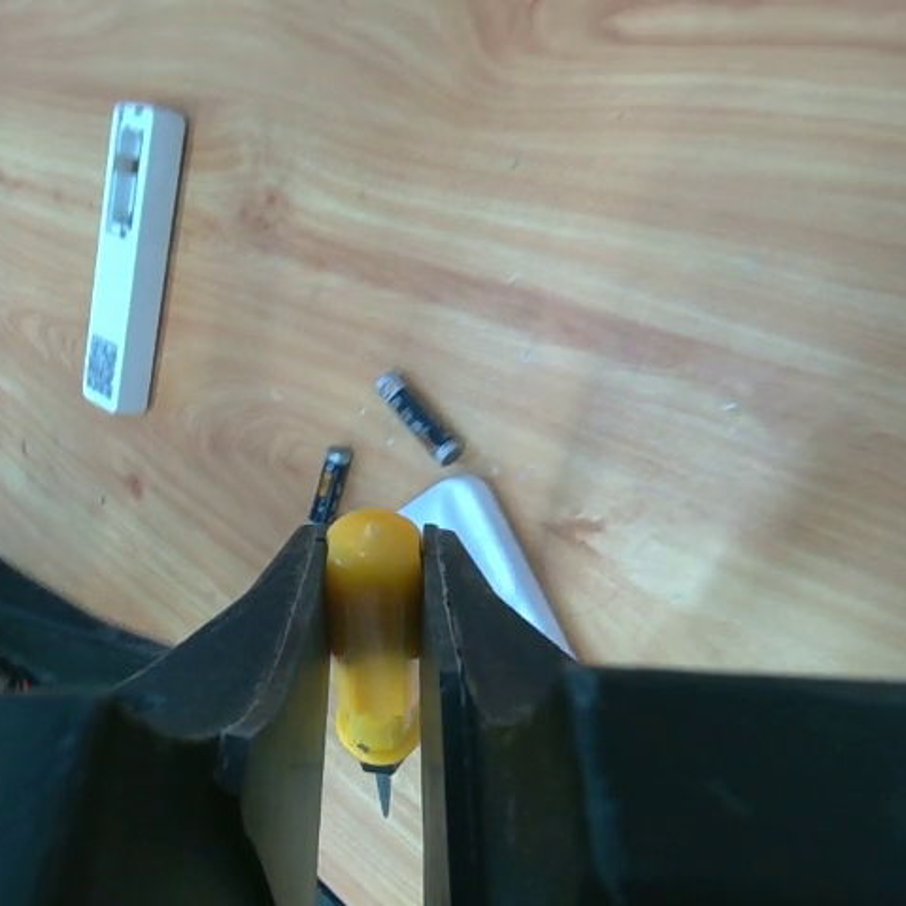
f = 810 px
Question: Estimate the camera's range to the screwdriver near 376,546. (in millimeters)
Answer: I'd say 127 mm.

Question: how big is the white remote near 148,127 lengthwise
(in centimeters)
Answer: 14.8 cm end to end.

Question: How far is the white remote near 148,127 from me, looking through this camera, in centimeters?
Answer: It's 37.6 cm away.

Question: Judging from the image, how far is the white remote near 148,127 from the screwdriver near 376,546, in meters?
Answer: It's about 0.316 m.

